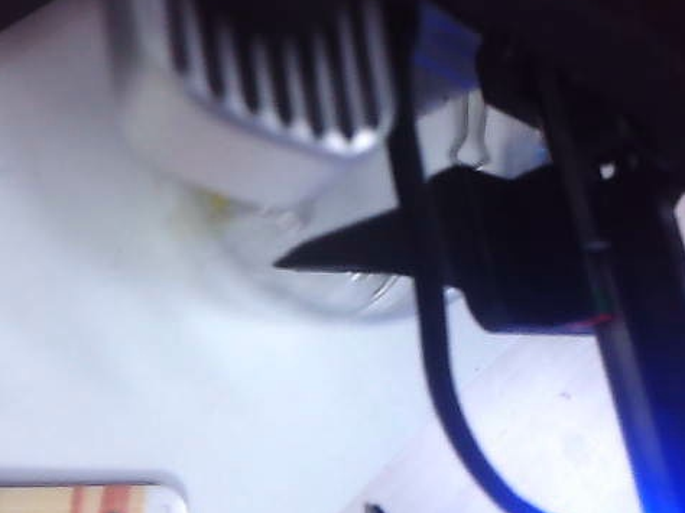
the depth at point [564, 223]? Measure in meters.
0.122 m.
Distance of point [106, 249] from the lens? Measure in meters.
0.205 m.
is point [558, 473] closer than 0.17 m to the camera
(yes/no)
No.
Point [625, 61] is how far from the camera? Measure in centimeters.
10.1 cm.
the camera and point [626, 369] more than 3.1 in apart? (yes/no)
Yes.
